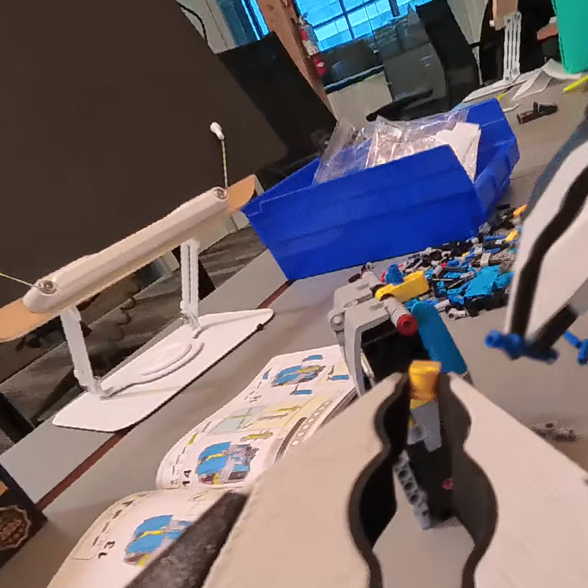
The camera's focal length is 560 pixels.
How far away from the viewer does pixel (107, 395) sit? About 65.2 centimetres.
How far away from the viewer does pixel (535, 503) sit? About 7.9 centimetres.
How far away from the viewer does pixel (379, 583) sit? About 7.0 centimetres.
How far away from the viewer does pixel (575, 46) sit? About 138.0 centimetres.
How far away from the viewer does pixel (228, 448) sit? About 40.0 centimetres.
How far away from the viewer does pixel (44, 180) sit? About 56.5 centimetres.
